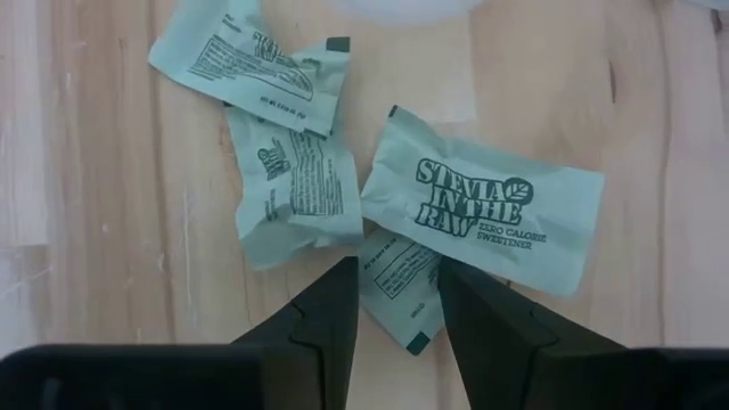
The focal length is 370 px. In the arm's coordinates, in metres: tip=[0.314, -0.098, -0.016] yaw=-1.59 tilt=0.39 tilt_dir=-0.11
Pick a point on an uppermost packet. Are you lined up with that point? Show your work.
Uppermost packet: at (216, 52)
Going straight down, the gripper lands at: (399, 269)
Gap right in the picture ≈ -0.055 m
Gap up in the picture ≈ 0.065 m
Picture right, in the arm's axes = (cos(yaw), sin(yaw)) = (cos(-1.59), sin(-1.59)) = (-0.019, -1.000)
Picture up, in the arm's axes = (-sin(yaw), cos(yaw)) = (1.000, -0.019)
Move = gap right * picture right + gap up * picture up = -0.055 * (-0.019, -1.000) + 0.065 * (1.000, -0.019) = (0.066, 0.054) m
Target = tip + move = (0.314, -0.098) + (0.066, 0.054) = (0.380, -0.044) m
Distance to move = sqrt(0.066^2 + 0.054^2) = 0.085 m
Lined up (within 0.02 m)? 0.085 >= 0.02, so no
